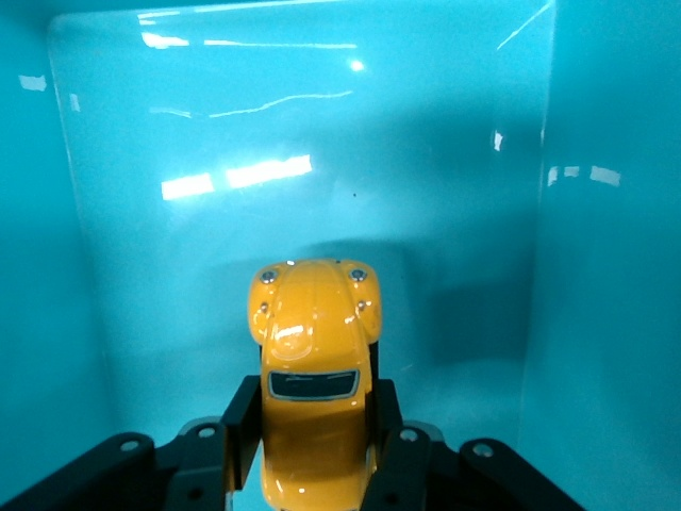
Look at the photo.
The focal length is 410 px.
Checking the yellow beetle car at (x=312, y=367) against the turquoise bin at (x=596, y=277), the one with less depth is the yellow beetle car.
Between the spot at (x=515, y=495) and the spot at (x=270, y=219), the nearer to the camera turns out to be the spot at (x=515, y=495).
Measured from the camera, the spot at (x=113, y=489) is 4 inches away.
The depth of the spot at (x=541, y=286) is 8 inches.
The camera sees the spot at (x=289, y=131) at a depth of 7 inches.
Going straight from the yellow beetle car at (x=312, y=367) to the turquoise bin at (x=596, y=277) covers 5 inches.
